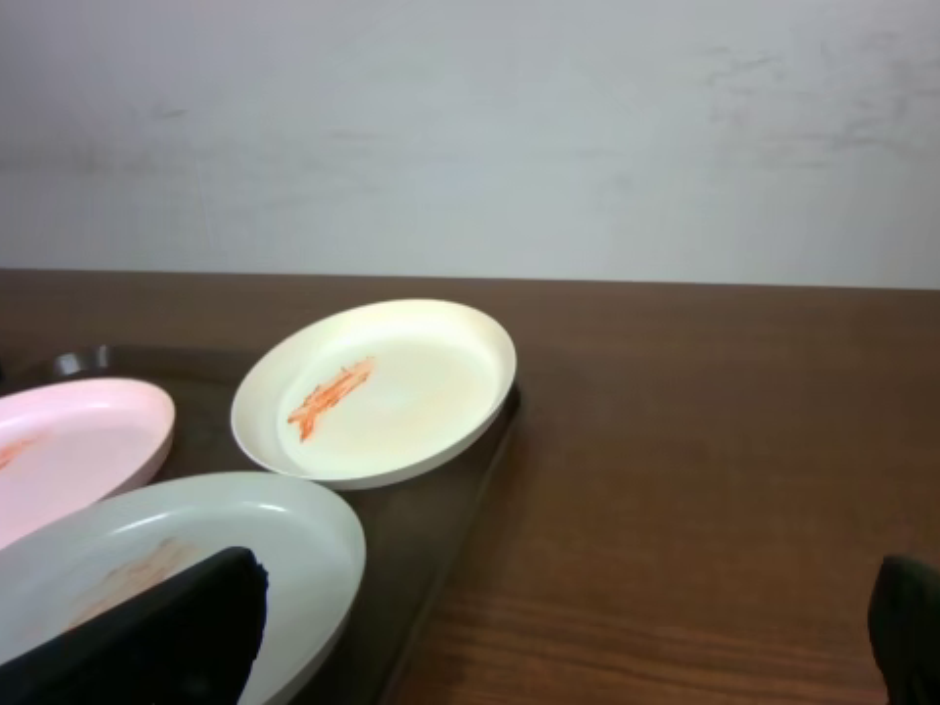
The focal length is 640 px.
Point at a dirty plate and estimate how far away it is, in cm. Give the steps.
Location: (367, 400)
Edges: (237, 441), (514, 349)
Apparent span = √((514 - 237)² + (441 - 349)²) = 292 px
Real span ≈ 18.4 cm
Depth = focal length · real span / apparent span = 640 · 18.4 / 292 = 40.3 cm
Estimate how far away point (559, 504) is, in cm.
35.8
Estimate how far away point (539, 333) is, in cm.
54.1
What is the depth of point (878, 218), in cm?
55.2
